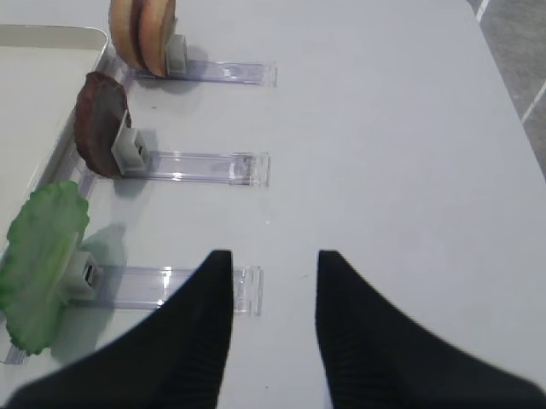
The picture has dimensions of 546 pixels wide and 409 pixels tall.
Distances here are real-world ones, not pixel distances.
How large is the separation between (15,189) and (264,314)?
26.0cm

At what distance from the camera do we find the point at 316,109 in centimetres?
46.4

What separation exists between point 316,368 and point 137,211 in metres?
0.204

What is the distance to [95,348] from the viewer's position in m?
0.307

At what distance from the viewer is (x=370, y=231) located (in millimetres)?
371

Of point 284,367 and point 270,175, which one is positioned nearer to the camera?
point 284,367

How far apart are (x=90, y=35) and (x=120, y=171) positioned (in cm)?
22.4

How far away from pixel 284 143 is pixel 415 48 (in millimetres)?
240

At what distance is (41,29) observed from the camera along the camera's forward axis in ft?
1.669

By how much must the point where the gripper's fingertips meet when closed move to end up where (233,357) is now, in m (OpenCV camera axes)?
(-0.030, 0.096, 0.182)

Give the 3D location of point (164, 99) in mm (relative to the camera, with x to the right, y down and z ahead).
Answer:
(-125, -104, 471)

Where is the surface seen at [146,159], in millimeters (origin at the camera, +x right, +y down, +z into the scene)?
(-126, -30, 407)

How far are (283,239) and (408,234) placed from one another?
111mm

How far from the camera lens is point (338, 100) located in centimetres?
47.5

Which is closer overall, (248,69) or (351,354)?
(351,354)

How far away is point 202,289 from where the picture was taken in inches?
3.65

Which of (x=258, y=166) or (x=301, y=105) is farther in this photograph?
(x=301, y=105)

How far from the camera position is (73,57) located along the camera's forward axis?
0.512 metres

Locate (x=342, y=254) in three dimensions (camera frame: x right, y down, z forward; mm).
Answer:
(57, 54, 356)

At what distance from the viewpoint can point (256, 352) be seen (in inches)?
12.07

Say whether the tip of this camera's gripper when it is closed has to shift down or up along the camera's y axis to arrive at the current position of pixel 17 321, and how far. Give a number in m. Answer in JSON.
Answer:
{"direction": "down", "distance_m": 0.055}

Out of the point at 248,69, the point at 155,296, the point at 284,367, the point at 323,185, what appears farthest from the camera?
the point at 248,69

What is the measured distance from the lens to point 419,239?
1.205 ft

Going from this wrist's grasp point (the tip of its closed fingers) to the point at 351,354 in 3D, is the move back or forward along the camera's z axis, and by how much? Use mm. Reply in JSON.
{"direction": "back", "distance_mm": 43}

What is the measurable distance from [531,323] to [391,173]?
0.558 feet

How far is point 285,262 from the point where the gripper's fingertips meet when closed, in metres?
0.231

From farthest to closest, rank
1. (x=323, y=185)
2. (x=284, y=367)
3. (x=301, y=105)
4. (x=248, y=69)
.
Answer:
(x=248, y=69) > (x=301, y=105) > (x=323, y=185) > (x=284, y=367)
